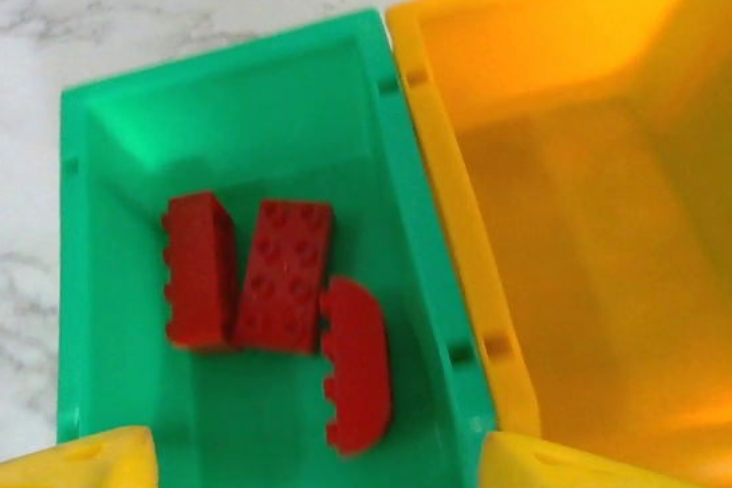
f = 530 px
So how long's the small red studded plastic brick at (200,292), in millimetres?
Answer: 64 millimetres.
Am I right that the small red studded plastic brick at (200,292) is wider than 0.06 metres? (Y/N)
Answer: N.
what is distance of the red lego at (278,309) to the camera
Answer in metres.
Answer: 0.209 metres.
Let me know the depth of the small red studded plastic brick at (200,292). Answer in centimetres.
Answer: 20.7 centimetres.
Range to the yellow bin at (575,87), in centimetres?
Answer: 23.2 centimetres.
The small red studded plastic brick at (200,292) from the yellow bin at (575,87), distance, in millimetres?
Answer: 185 millimetres.
